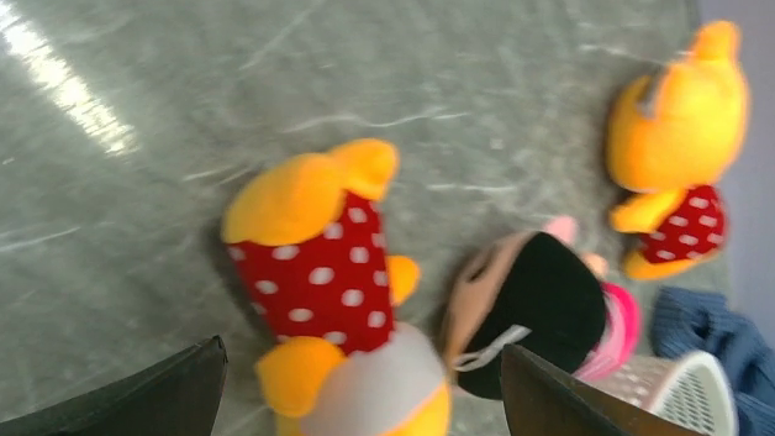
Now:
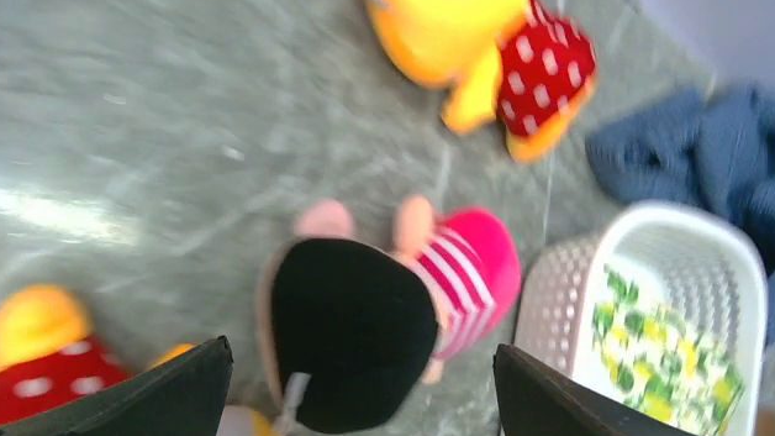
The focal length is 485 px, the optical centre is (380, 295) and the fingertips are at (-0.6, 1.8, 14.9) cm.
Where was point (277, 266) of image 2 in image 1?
[527, 240]
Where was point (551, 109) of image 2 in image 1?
[685, 251]
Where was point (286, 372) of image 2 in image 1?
[507, 323]
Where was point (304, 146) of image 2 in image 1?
[532, 172]
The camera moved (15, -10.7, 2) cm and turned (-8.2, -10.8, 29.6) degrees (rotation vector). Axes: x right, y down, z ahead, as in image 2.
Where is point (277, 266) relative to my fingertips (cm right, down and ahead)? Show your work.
In image 1: (527, 240)
Lens distortion: small
With the camera's turn undone = (527, 240) rotated by (8.2, 10.8, -29.6) degrees = (566, 66)
Disparity in x = 566 - 277 = 289 px
Pixels from centre = 566 - 380 = 186 px
Depth = (focal length · move right - pixels from centre · move ahead) / disparity = (485 · 15 - 186 · 2) / 289 = (7275 - 372) / 289 = 6903 / 289 = 23.9 cm
Right of the camera = (x - centre x) · depth / focal length = (277 - 380) · 23.9 / 485 = -5.1 cm
Down from the camera = (y - centre y) · depth / focal length = (266 - 295) · 23.9 / 485 = -1.4 cm
Offset = (right, down, depth) - fingertips = (-5.1, -1.4, 23.9) - (-0.6, 1.8, 14.9) = (-4.5, -3.2, 9.0) cm
Between the fingers? no
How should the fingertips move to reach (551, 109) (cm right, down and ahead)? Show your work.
In image 1: (685, 251)
Lens distortion: small
With the camera's turn undone = (685, 251) rotated by (8.2, 10.8, -29.6) degrees = (750, -33)
Disparity in x = 750 - 551 = 199 px
Pixels from centre = 750 - 380 = 370 px
Depth = (focal length · move right - pixels from centre · move ahead) / disparity = (485 · 15 - 370 · 2) / 199 = (7275 - 740) / 199 = 6535 / 199 = 32.8 cm
Right of the camera ≈ 11.7 cm
Down from the camera ≈ -12.8 cm
Offset = (right, down, depth) - fingertips = (11.7, -12.8, 32.8) - (-0.6, 1.8, 14.9) = (12.3, -14.6, 17.9) cm
Between the fingers? no
